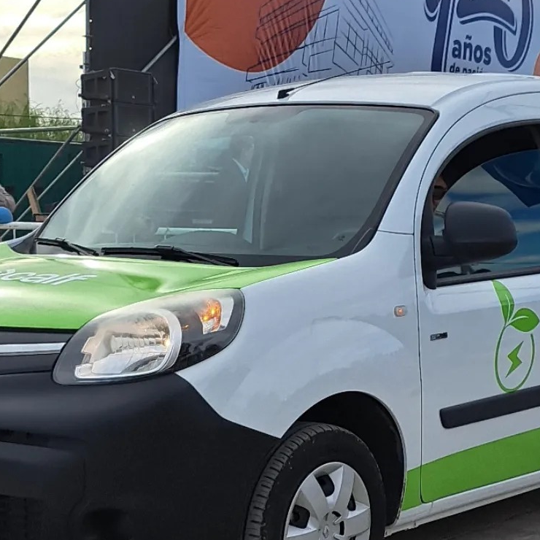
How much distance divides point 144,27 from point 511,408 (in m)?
11.3

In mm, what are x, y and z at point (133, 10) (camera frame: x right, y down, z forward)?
(-1608, -3049, 14729)

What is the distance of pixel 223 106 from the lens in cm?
500

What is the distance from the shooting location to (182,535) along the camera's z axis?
11.2 feet

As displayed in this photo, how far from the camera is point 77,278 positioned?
151 inches

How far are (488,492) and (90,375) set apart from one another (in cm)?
170

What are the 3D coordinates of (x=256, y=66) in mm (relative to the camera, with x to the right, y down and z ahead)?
(-171, -2568, 15840)

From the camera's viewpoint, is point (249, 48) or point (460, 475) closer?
point (460, 475)

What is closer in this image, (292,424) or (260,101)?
(292,424)

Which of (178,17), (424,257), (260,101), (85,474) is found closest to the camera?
(85,474)

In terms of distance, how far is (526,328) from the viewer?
4.45 meters

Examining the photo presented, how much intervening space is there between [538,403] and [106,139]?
835cm

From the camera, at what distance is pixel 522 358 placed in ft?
14.6

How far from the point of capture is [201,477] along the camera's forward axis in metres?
3.43

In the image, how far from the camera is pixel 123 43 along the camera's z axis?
14706mm

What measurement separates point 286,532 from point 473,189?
58.0 inches

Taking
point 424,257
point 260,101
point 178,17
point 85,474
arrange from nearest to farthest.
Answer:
point 85,474, point 424,257, point 260,101, point 178,17

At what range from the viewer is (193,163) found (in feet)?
15.4

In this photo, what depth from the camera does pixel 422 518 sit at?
13.7 feet

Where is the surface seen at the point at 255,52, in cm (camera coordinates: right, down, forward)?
(-18, -274, 1581)

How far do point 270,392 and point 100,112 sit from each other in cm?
916

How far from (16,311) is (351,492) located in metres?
1.13

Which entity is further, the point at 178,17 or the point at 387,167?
the point at 178,17
